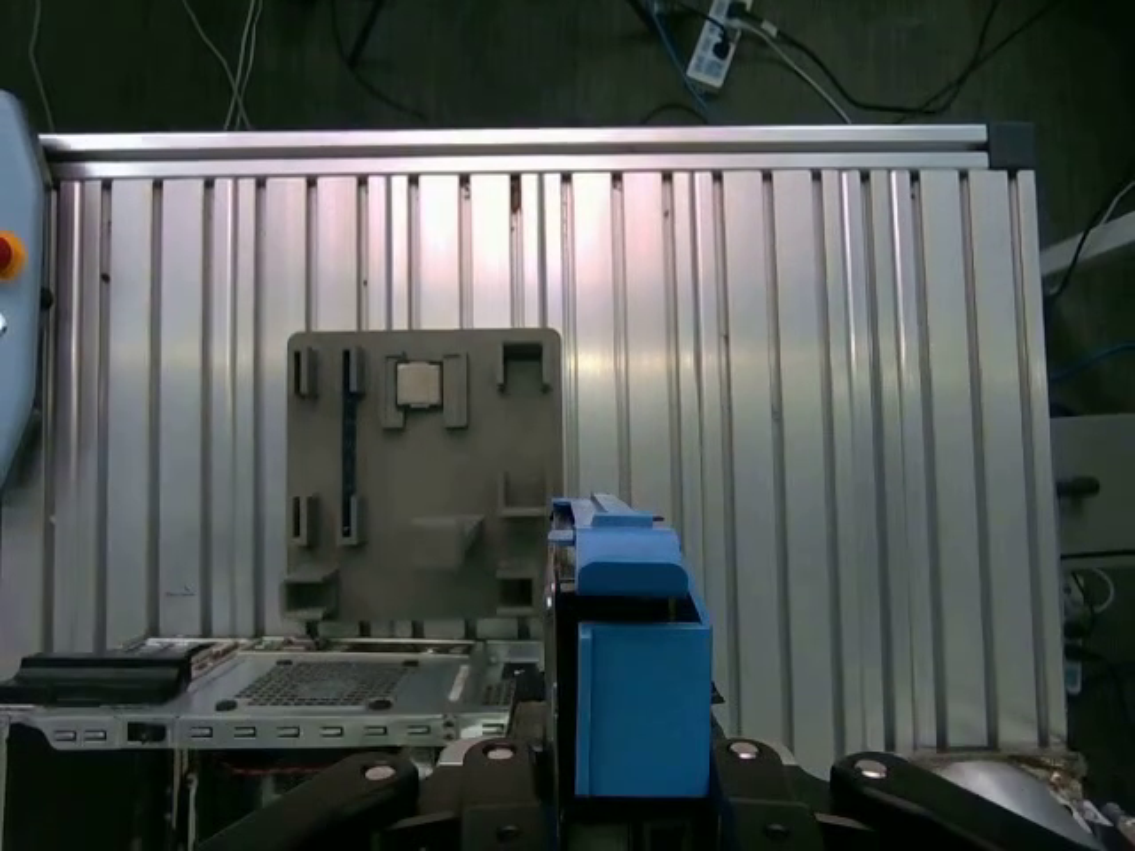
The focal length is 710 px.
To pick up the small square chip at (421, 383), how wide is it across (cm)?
3.3 cm
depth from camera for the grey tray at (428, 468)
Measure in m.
0.531 m
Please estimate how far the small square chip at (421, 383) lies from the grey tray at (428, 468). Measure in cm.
6.4 cm
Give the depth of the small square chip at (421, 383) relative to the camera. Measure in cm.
52.6 cm
